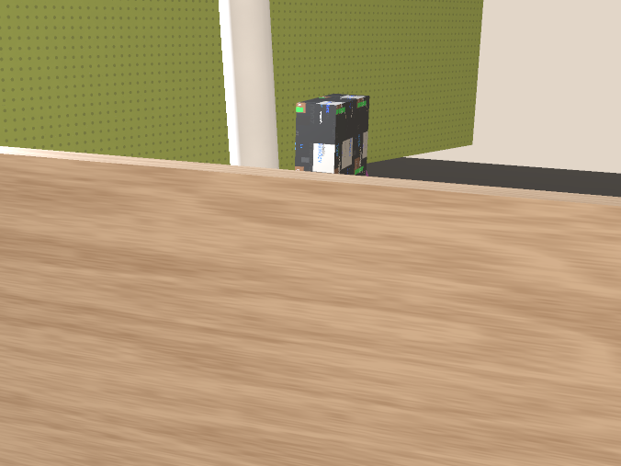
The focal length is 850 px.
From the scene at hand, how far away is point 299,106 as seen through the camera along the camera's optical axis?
1.244 m

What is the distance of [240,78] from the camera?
29.93 inches

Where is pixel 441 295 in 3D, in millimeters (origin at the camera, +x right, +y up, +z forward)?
(61, -29, 394)

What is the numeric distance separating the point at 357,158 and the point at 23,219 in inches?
36.90

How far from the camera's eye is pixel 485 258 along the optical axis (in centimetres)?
38.4

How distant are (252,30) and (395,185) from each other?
40.1cm

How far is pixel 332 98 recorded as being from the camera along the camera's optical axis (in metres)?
1.312

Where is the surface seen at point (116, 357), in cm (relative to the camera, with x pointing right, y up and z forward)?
(-10.5, -6.7, 45.6)

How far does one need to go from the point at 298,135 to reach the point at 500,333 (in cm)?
89.3

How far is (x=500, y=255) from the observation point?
382 mm

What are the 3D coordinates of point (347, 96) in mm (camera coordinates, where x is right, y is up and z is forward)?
(59, 216, 1346)

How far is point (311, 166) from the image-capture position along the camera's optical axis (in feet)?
4.133

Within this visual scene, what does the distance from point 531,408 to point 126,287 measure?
0.211 m

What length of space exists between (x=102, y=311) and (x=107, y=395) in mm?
49

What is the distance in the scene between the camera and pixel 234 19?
29.43 inches

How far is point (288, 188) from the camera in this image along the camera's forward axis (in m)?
0.403

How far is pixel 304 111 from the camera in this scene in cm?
124.4
